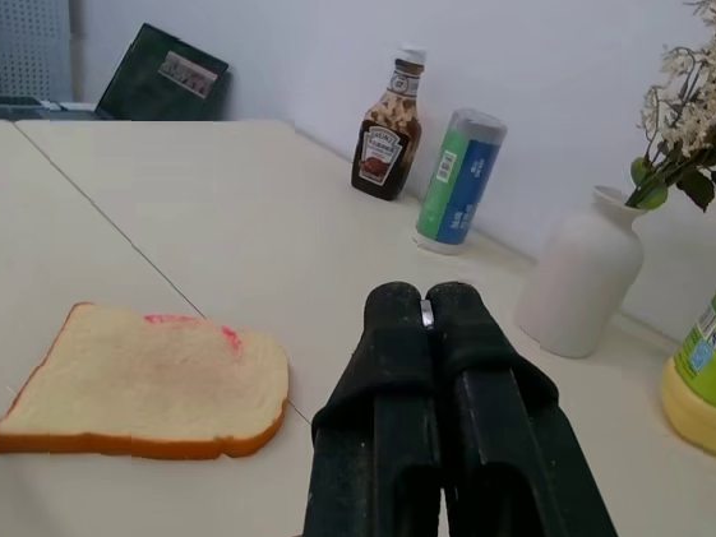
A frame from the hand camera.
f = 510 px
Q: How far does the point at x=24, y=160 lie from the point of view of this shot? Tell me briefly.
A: Seen from the camera, the point at x=24, y=160 lies at a depth of 507 millimeters.
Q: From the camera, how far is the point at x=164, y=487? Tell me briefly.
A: The depth of the point at x=164, y=487 is 245 millimeters.
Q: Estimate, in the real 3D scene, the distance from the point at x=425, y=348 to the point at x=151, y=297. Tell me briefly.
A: The point at x=151, y=297 lies at a distance from the point at x=425, y=348 of about 333 millimeters.
